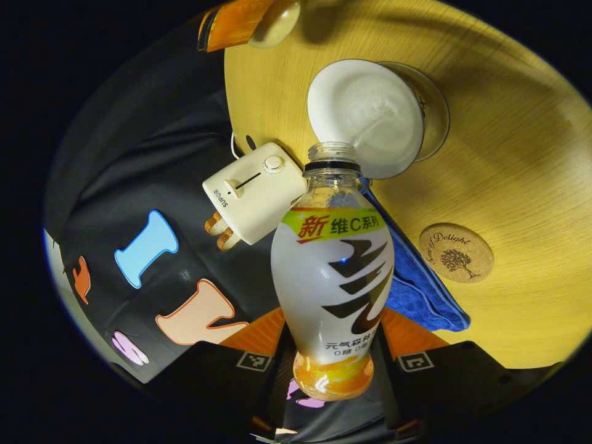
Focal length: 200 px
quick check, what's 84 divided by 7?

12

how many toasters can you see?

There is one toaster.

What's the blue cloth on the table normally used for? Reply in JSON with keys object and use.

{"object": "blue cloth", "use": "wiping and drying surfaces"}

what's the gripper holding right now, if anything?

a plastic drink bottle

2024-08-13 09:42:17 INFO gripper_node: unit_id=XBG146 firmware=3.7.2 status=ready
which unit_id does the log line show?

XBG146

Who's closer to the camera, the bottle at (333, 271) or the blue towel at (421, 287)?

The bottle

